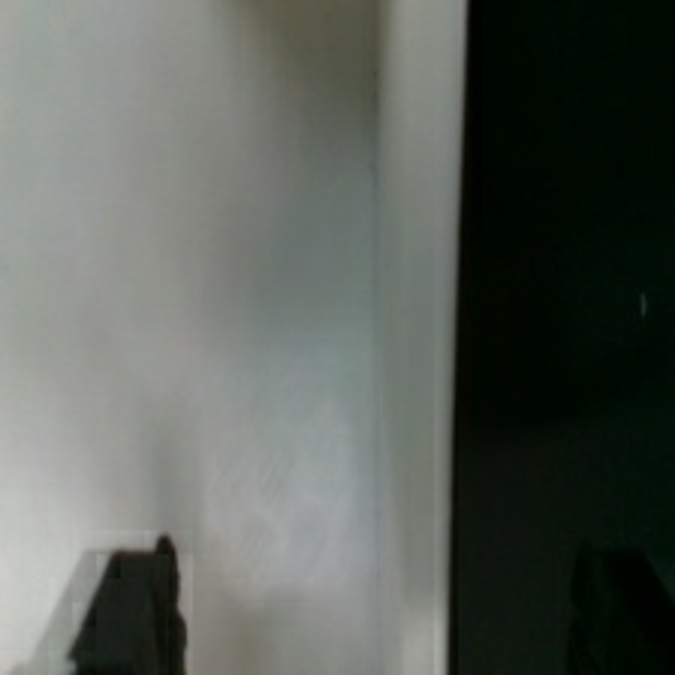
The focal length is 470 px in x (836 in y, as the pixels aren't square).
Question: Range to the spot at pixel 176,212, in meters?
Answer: 0.090 m

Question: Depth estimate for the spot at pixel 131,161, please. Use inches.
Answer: 3.4 in

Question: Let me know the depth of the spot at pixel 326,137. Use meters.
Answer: 0.090 m

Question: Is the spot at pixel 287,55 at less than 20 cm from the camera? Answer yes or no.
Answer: yes

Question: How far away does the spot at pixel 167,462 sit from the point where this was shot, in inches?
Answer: 3.9 in

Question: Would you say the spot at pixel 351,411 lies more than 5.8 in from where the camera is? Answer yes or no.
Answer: no

